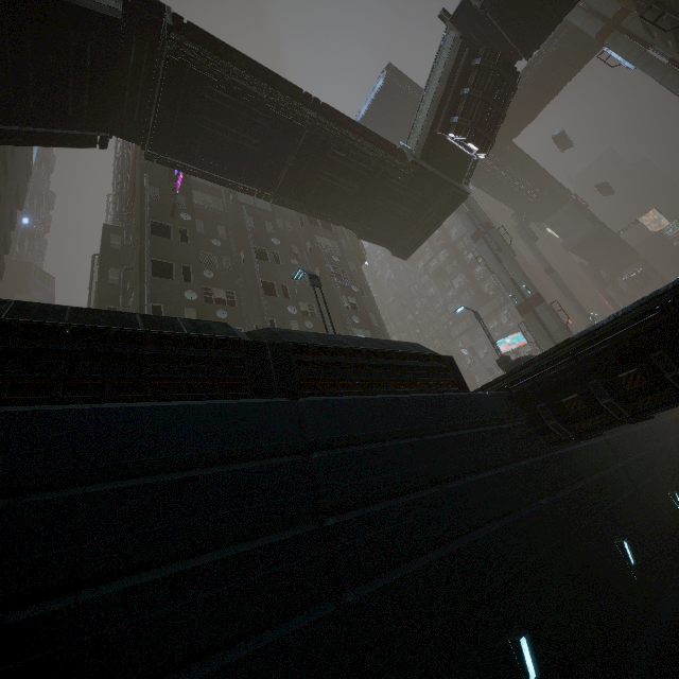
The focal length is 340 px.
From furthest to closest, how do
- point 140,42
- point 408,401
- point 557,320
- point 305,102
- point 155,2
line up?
point 557,320, point 305,102, point 140,42, point 155,2, point 408,401

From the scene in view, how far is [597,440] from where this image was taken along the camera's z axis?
11.6 meters

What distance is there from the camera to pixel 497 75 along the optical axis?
57.8ft

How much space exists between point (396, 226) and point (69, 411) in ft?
73.1

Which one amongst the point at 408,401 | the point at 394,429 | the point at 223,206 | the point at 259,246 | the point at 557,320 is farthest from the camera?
the point at 557,320

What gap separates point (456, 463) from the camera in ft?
22.9

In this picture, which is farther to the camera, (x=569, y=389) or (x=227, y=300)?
(x=227, y=300)

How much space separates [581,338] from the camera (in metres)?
8.11

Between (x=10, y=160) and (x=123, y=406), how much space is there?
121 ft

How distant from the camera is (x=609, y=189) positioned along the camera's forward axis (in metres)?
58.7

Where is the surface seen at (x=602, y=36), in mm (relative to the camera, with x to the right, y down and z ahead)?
(20532, -23685, 26547)

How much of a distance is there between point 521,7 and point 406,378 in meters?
20.8

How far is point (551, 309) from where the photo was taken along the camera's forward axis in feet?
92.7

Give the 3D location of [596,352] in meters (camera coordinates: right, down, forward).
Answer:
(6.06, 0.31, 8.00)

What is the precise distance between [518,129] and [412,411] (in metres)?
42.7

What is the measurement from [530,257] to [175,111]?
75734 mm

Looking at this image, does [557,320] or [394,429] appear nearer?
[394,429]

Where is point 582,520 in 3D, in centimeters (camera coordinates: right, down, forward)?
(601, 447, 838)

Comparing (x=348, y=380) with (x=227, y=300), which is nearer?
(x=348, y=380)

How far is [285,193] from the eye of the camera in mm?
18703

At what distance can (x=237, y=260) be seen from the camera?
76.1 ft

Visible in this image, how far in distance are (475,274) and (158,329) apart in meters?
56.7

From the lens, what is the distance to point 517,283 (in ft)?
99.9
